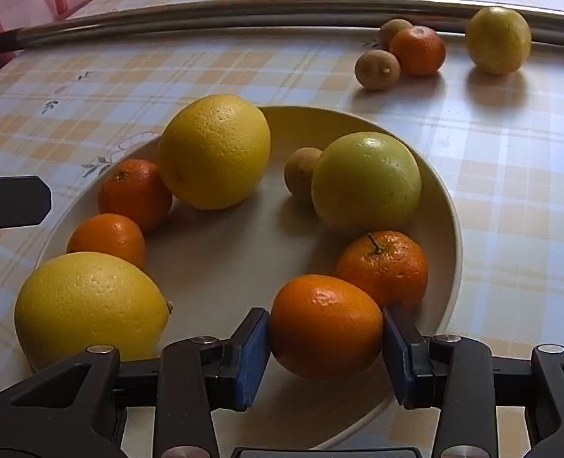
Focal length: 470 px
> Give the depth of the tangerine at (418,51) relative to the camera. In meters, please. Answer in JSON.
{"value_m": 0.280}
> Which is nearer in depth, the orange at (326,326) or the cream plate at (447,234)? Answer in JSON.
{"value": "orange"}
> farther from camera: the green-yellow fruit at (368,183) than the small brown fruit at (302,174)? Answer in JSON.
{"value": false}
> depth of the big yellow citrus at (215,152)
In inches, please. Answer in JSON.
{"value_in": 8.2}
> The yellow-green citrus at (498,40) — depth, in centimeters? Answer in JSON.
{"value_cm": 26.1}
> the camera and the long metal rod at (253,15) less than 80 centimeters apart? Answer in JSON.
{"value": true}
